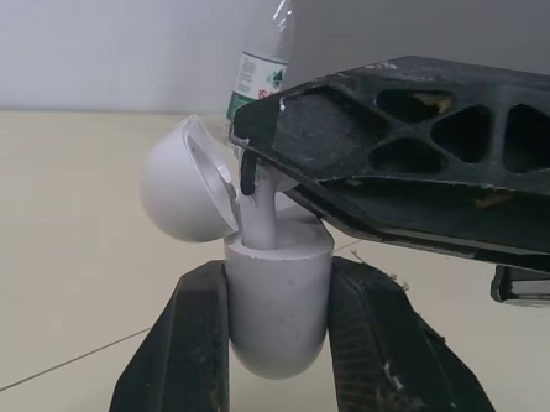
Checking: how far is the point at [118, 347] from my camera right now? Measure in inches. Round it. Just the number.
10

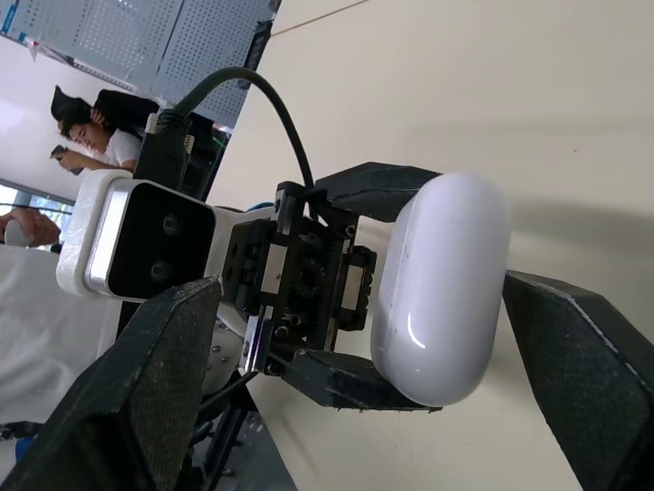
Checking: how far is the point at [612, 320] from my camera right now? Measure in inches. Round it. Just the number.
3

